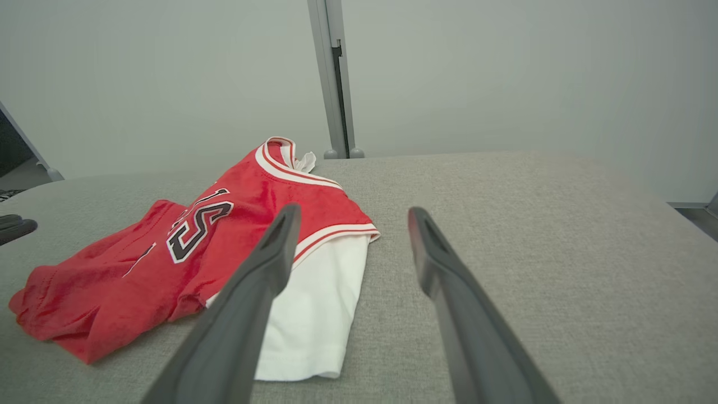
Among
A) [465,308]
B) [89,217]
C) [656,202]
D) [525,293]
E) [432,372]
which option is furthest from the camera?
[89,217]

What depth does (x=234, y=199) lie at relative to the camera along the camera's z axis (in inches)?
10.09

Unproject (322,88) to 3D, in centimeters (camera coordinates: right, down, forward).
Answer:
(-8.3, -25.7, 63.9)

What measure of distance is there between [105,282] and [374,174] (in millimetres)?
301

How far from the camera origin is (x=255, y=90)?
65.2 cm

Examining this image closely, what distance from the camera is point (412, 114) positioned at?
0.650 meters

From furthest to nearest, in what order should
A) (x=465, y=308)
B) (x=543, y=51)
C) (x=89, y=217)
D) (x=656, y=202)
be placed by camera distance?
(x=543, y=51), (x=89, y=217), (x=656, y=202), (x=465, y=308)

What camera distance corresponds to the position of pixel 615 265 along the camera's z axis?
224 mm

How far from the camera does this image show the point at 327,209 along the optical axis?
0.277 m

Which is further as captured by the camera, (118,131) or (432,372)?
(118,131)

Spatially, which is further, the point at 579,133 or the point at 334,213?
the point at 579,133

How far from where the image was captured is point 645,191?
0.308 meters

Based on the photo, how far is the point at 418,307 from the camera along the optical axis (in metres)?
0.209

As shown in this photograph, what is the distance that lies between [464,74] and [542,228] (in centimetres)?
44.2

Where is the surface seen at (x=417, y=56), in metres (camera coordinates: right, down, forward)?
(0.125, -0.301, 0.580)

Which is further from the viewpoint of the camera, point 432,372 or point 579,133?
point 579,133

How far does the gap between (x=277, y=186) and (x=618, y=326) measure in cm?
31.2

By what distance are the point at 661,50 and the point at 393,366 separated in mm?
795

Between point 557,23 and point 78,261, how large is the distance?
818mm

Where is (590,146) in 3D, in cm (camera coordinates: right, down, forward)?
(56.1, -12.6, 64.8)

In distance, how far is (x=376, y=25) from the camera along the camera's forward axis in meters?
0.554

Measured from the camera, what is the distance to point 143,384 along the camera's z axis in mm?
180

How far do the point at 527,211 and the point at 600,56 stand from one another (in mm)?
507
